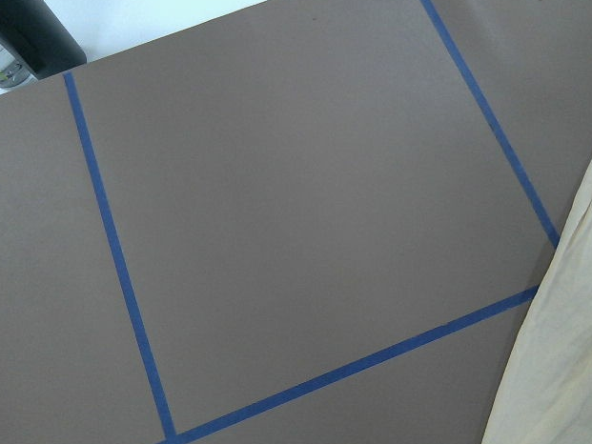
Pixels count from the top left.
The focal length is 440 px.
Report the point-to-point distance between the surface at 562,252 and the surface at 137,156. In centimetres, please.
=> About 42.9 cm.
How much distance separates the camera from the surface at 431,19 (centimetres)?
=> About 49.1 cm.
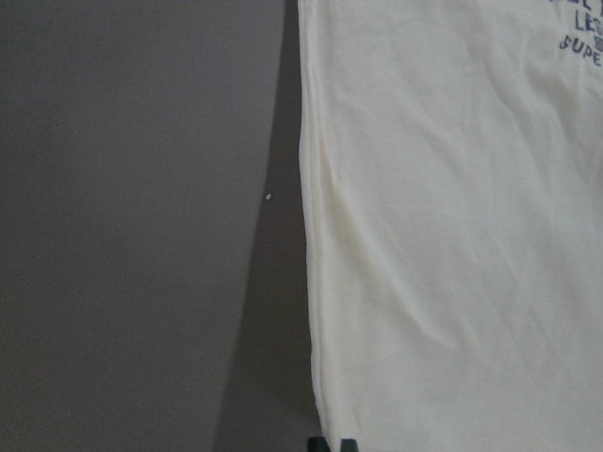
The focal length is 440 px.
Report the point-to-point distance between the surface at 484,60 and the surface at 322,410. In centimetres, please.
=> About 21.5 cm.
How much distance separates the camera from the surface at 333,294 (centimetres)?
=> About 21.3 cm.
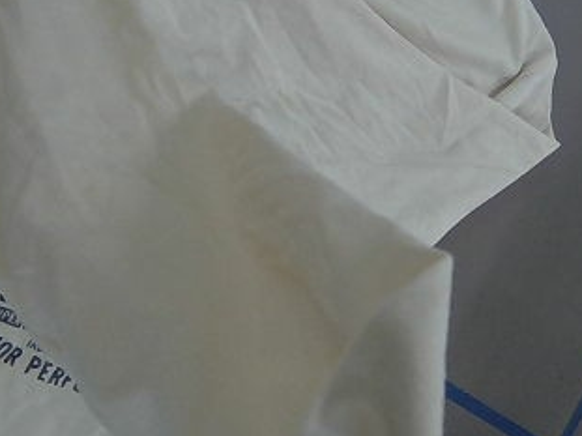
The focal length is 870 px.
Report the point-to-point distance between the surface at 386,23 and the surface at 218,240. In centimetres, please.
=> About 31.0 cm.
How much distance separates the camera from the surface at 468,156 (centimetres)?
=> About 54.8 cm.
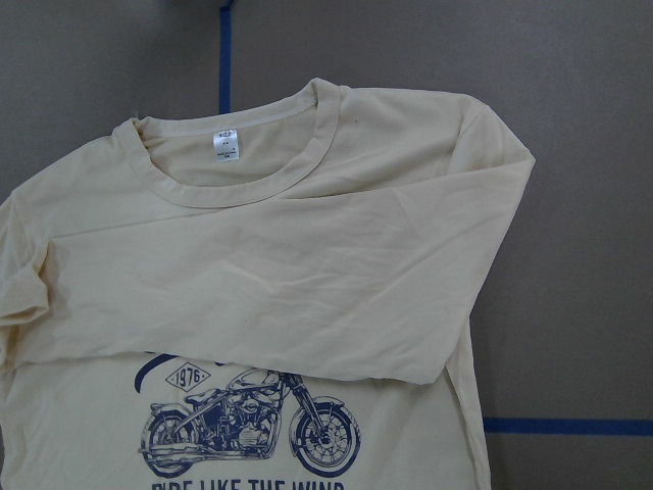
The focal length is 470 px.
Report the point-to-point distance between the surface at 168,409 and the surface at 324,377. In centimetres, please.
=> About 13.0 cm.
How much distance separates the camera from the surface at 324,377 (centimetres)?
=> About 34.0 cm.
